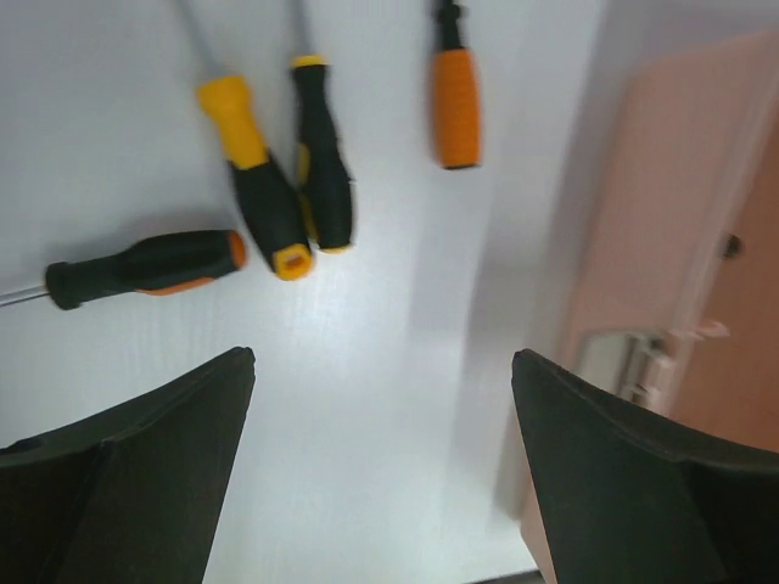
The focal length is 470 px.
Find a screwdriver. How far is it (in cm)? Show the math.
Pixel: (455, 90)
Opposite edges: (432, 86), (476, 83)
Apparent size = sqrt((476 - 432)**2 + (86 - 83)**2) = 44 px
Real size ~ 2.4 cm
Distance from the camera = focal length * real size / apparent size = 470 * 2.4 / 44 = 25.6 cm
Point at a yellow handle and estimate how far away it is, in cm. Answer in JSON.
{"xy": [225, 97], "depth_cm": 22.4}
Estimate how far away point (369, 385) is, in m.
0.331
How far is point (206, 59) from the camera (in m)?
0.235
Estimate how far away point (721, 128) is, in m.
0.238
